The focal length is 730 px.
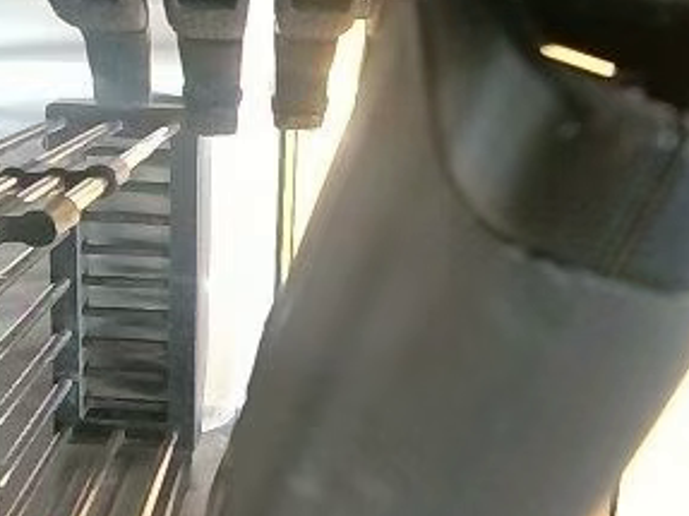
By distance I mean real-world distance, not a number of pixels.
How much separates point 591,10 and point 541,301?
0.02 m

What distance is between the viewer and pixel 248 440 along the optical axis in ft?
0.20

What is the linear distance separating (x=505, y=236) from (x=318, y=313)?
1.6 cm

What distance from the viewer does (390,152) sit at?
4.9 centimetres

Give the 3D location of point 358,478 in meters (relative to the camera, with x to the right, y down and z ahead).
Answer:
(0.001, 0.016, 0.056)

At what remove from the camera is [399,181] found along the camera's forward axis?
0.160 feet

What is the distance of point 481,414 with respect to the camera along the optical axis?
0.05 metres

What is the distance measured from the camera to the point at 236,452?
0.07 m

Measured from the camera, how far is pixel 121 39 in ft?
0.43

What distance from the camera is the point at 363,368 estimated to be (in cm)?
5.3

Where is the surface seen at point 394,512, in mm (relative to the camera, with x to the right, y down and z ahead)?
(4, 19, 56)

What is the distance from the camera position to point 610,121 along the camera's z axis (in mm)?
43

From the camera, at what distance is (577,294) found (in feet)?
0.15

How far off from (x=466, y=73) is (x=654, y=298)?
0.02 m

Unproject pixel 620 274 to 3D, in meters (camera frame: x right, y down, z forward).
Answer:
(0.017, 0.001, 0.047)
